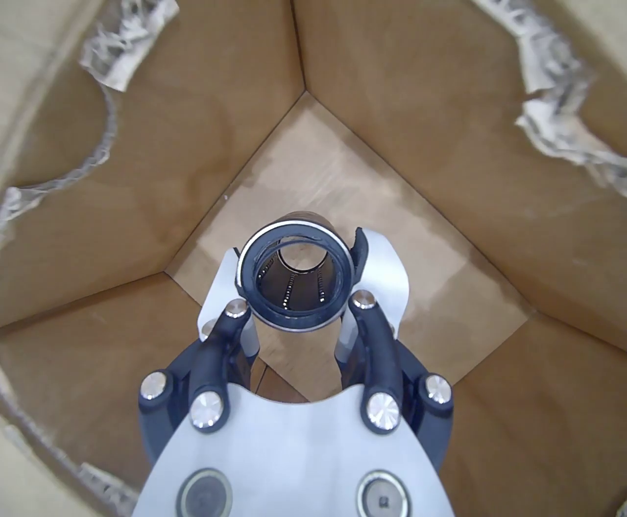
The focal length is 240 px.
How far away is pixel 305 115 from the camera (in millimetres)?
197

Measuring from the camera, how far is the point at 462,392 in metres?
0.204

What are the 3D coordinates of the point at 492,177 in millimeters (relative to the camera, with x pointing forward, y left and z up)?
(108, -92, 35)

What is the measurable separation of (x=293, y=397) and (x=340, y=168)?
21.9 centimetres

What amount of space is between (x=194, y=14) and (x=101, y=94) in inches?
1.71

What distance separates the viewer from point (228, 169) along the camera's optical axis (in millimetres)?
187

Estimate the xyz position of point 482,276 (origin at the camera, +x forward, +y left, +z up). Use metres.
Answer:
(0.197, -0.158, -0.025)

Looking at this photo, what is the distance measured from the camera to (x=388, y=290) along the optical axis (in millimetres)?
87

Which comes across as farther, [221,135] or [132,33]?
[221,135]

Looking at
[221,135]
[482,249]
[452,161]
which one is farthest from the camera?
[482,249]

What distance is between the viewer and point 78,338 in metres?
0.130

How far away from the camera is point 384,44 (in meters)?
0.090

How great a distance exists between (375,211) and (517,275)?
0.124 meters

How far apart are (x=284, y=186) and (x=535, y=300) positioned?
0.235 meters

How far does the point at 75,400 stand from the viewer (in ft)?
0.351

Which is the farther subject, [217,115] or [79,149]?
[217,115]

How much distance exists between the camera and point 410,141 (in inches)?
5.46
